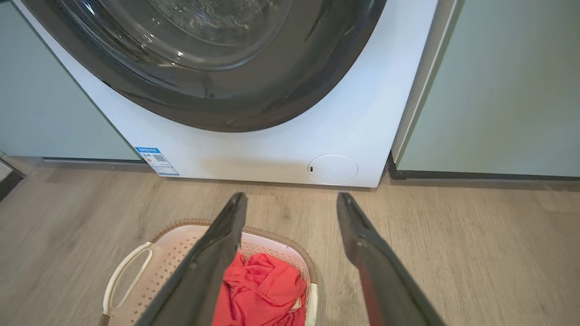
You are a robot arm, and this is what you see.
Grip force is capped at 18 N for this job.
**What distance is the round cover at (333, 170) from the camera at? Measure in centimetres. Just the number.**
51.6

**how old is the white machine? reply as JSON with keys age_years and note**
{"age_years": null, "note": "can't tell the age from a photo"}

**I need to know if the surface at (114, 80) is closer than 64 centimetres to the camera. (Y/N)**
Y.

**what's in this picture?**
A gripper hovers over a wood-look floor in front of a white front-loading washing machine, with a basket holding red fabric below it.

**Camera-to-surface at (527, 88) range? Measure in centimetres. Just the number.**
32.4

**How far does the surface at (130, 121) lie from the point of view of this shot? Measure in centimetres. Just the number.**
47.7

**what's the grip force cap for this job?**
The grip force cap is 18 N.

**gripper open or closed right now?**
Open, fingers apart.

